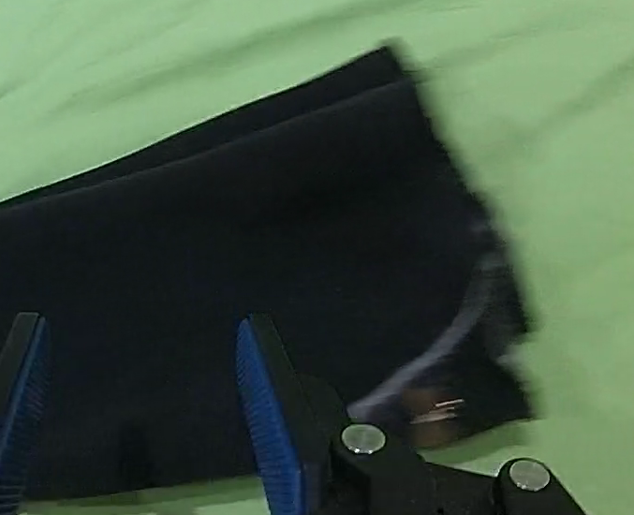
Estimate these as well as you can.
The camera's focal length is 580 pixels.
Q: The spot at [318, 432] is how far from the camera in cm? Tell me briefly.
A: Somewhere near 9.1 cm.
Q: Tell me how far into the scene the spot at [166, 125] sits, measured from the camera. Answer in cm. Tell me briefly.
A: Looks like 23.7 cm.
Q: How long would a straight line from the spot at [244, 17] to the spot at [318, 432] be in cm? Tell me briefly.
A: Close to 21.2 cm.
Q: Can you measure the spot at [314, 502] to the spot at [279, 401] in cm? Tell me briefly.
A: Roughly 2.3 cm.
Q: What is the Euclidean distance between the spot at [166, 125] and the spot at [22, 50] in cm? Tell me briefly.
A: That's roughly 10.2 cm.
Q: Which is at a greater distance from the camera, the spot at [314, 502] or the spot at [22, 50]? Tell me briefly.
A: The spot at [22, 50].
Q: Is the spot at [279, 401] farther from the camera than the spot at [27, 21]?
A: no
Q: camera to the spot at [244, 17] distance pls
Answer in cm. Tell me briefly.
A: 24.9 cm, roughly.
